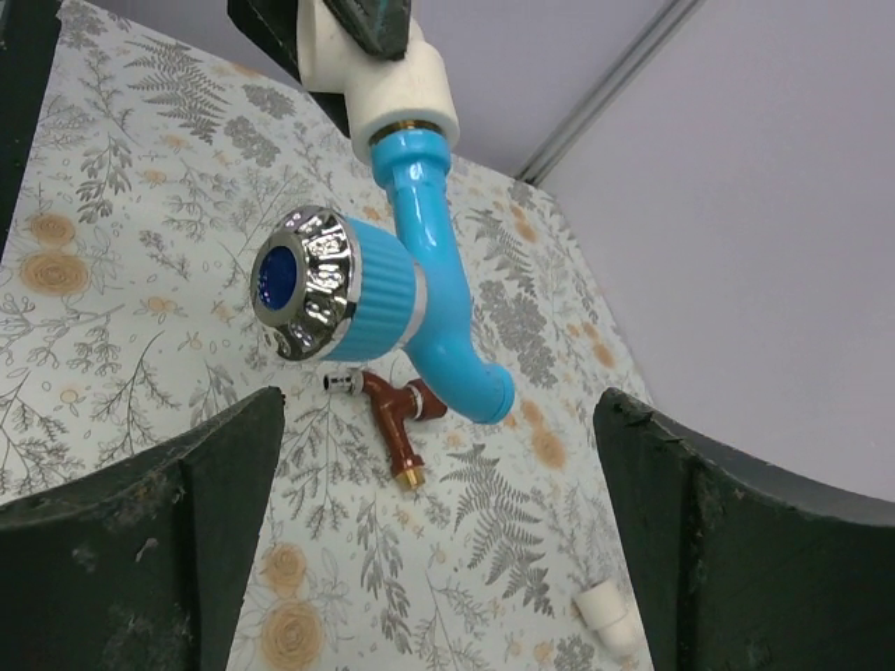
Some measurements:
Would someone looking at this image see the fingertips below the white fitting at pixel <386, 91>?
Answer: Yes.
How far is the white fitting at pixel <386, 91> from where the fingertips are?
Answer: 102mm.
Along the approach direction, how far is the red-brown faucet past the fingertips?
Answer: 168mm.
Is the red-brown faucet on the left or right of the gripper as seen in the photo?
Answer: Left.
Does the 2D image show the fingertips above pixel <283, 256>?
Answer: No.
